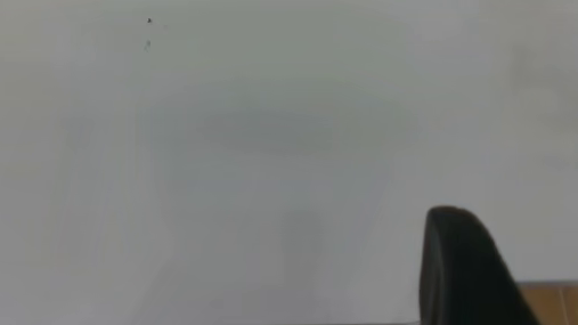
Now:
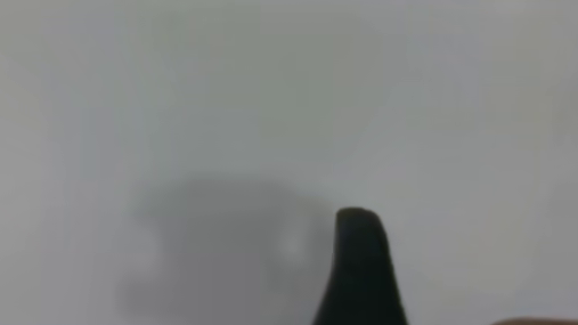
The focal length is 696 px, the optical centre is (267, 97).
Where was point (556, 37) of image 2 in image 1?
[480, 41]
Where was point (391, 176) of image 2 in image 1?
[348, 164]
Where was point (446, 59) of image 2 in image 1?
[387, 64]
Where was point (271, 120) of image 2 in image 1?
[234, 123]
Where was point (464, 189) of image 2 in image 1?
[415, 172]
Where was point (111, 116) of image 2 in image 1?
[83, 129]
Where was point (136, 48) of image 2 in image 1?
[108, 71]
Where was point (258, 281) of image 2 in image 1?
[227, 269]
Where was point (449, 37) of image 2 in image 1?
[388, 46]
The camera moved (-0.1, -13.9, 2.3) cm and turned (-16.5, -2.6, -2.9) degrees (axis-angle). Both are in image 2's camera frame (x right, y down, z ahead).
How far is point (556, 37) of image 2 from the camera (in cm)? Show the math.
In image 1: (480, 41)
Lens distortion: small
Corrected for the turn = (480, 41) rotated by (16.5, 2.6, 2.9) degrees = (539, -161)
Shift in y = -161 - 37 = -198 px
Pixels from centre = -161 - 97 = -258 px
Depth = (focal length * move down - pixels from centre * move ahead) / shift = (696 * (-13.9) - (-258) * 2.3) / (-198) = (-9674.4 - (-593.4)) / (-198) = -9081 / (-198) = 45.9 cm
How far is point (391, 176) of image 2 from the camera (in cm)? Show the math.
In image 1: (348, 164)
Lens distortion: small
Corrected for the turn = (348, 164) rotated by (16.5, 2.6, 2.9) degrees = (383, -34)
Shift in y = -34 - 176 = -210 px
Pixels from centre = -34 - 97 = -131 px
Depth = (focal length * move down - pixels from centre * move ahead) / shift = (696 * (-13.9) - (-131) * 2.3) / (-210) = (-9674.4 - (-301.3)) / (-210) = -9373.1 / (-210) = 44.6 cm
